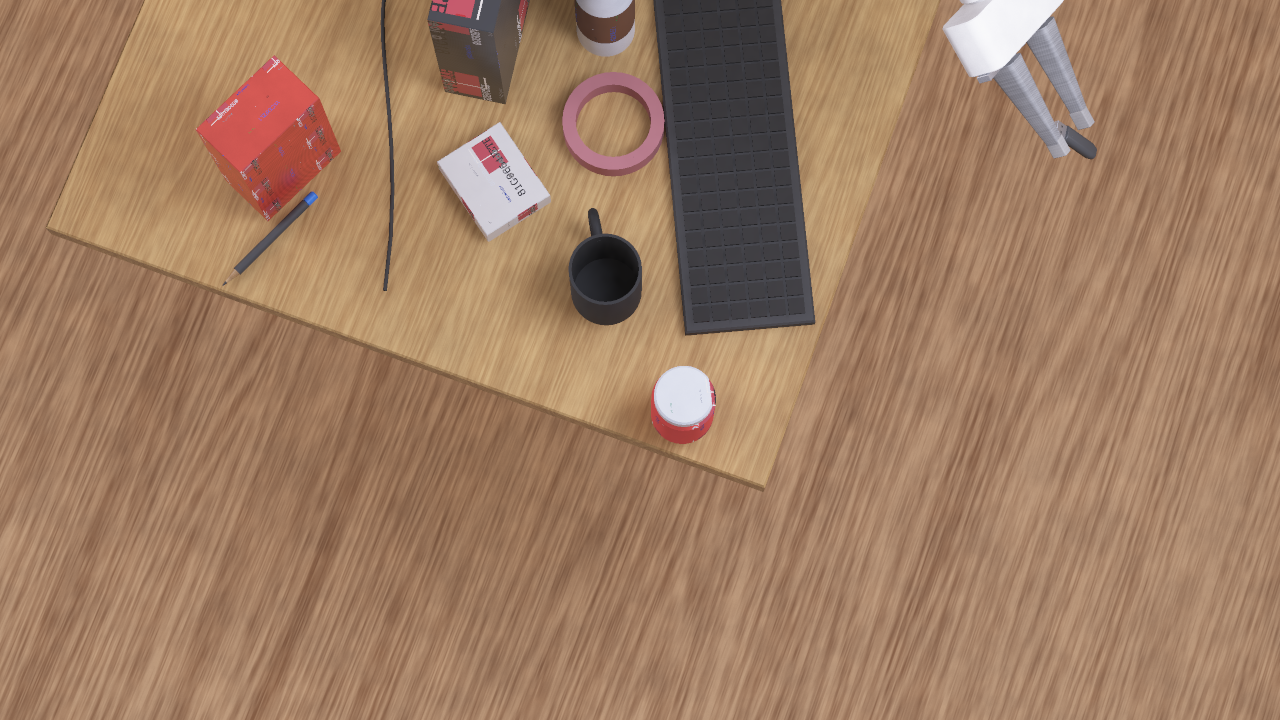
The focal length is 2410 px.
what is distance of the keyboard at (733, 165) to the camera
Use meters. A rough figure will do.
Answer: 2.4
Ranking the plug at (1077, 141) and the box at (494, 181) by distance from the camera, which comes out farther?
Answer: box
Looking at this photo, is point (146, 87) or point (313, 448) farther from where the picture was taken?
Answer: point (313, 448)
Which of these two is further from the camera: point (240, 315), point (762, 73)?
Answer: point (240, 315)
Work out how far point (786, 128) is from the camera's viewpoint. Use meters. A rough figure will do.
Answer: 2.4
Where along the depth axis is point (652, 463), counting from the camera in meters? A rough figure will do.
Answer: 3.1
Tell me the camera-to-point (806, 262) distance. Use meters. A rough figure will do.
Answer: 2.4
